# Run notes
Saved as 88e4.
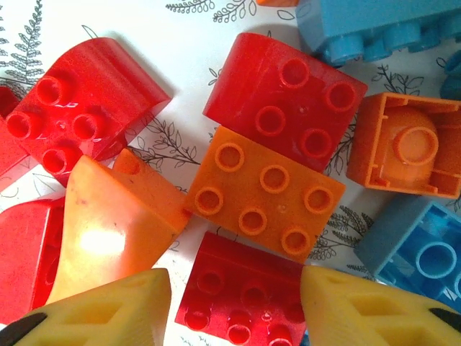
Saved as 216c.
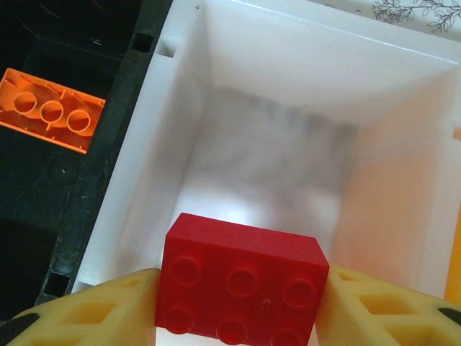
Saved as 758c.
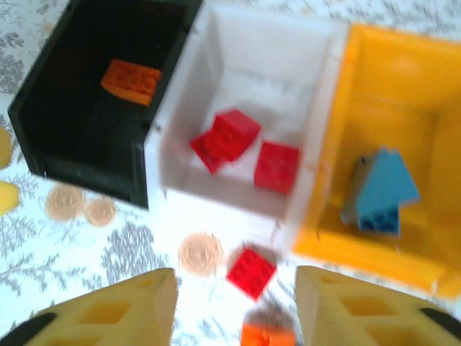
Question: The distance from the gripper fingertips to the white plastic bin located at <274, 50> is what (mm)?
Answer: 223 mm

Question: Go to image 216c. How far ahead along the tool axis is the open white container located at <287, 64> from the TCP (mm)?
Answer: 82 mm

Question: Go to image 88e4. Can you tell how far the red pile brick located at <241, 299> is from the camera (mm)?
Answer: 101 mm

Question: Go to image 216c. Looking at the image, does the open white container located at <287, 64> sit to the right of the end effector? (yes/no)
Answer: yes

